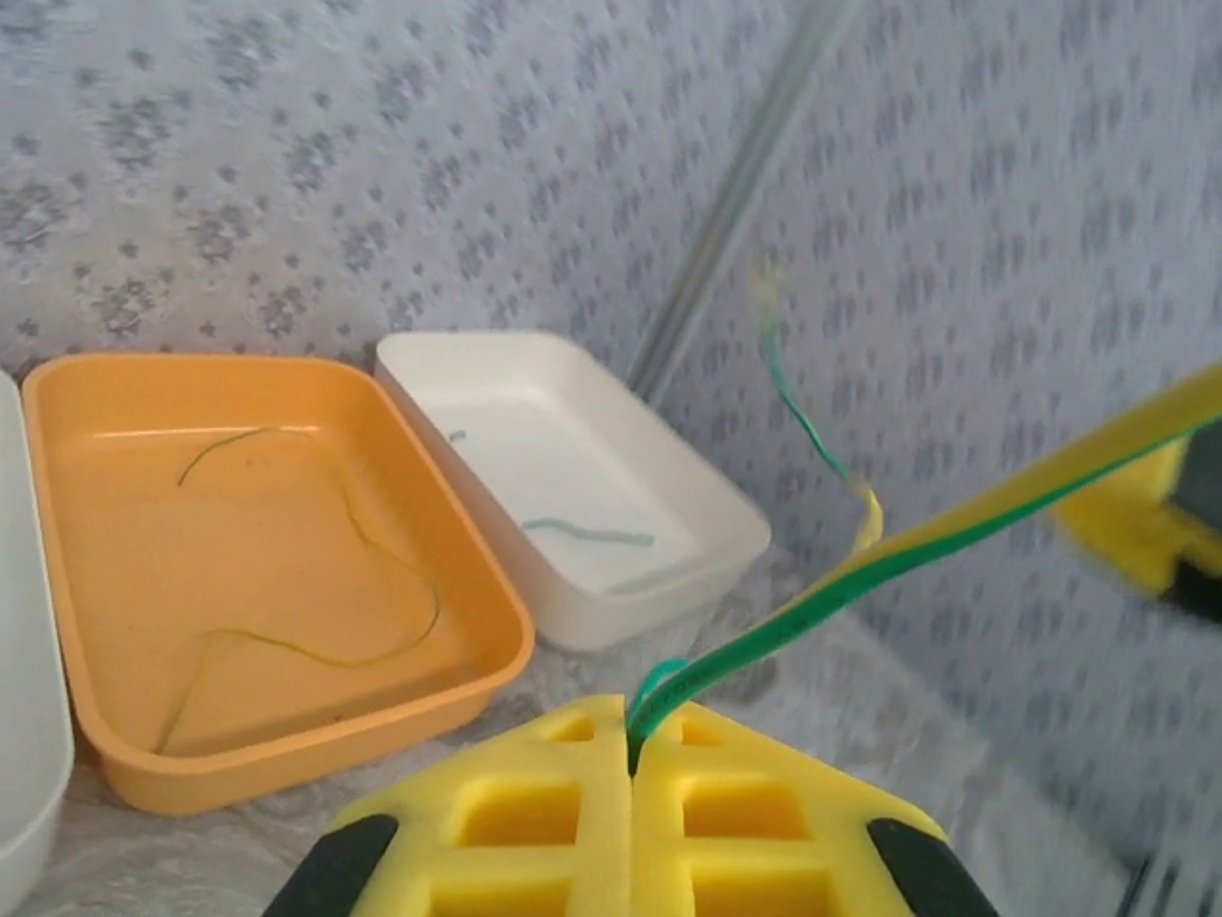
**Quick check: the orange tray at (287, 606) wider than 0.6 meters? Answer yes or no.**
no

**Please compare the white tray at (537, 434) and the orange tray at (287, 606) and say which is nearer to the camera.**
the orange tray

**How distant is the white tray at (537, 434) from the orange tray at (287, 606)?**
0.357 meters

